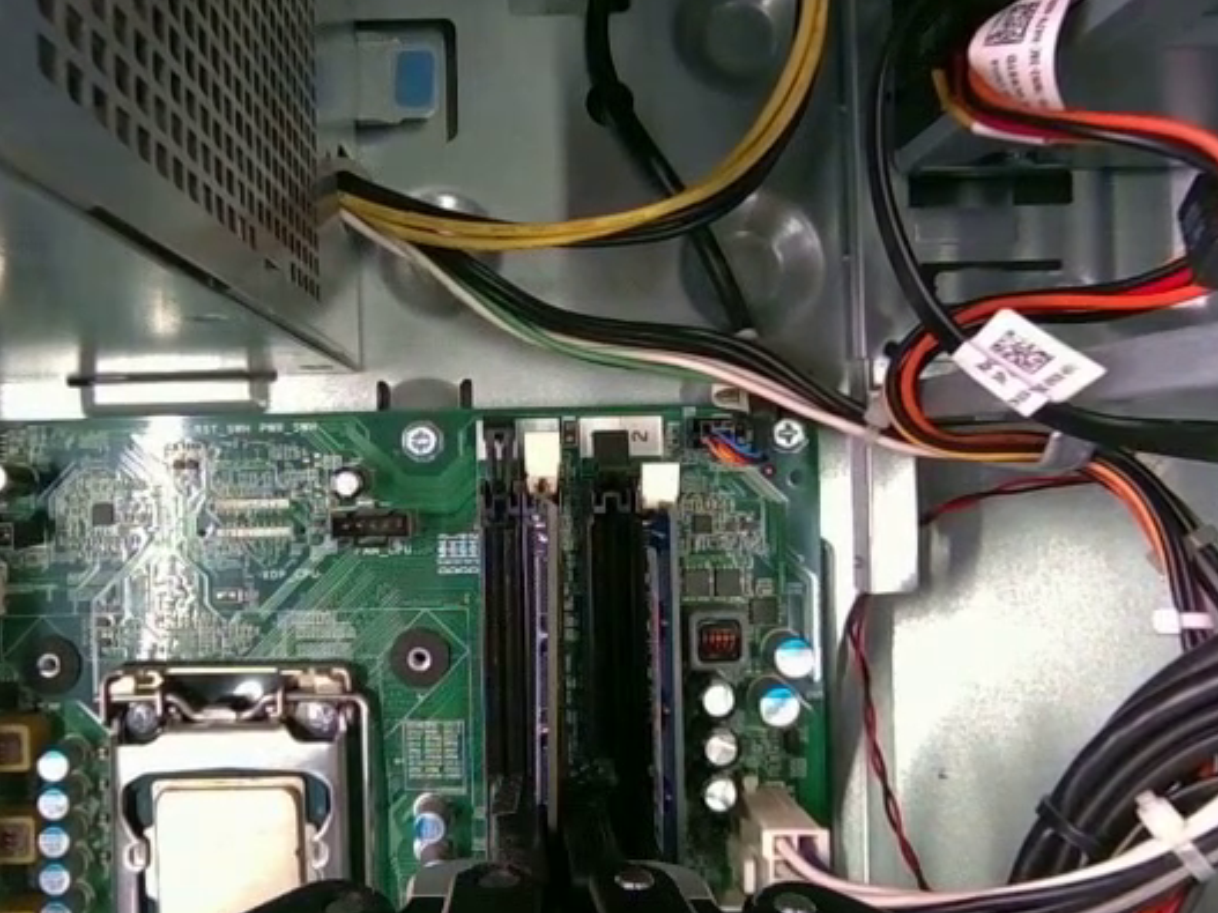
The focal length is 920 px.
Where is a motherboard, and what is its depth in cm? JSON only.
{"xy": [107, 685], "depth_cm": 18.0}
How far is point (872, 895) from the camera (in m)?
0.144
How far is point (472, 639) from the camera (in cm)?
18.2
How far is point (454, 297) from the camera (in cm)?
19.2
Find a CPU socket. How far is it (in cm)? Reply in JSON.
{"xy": [246, 800], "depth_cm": 17.7}
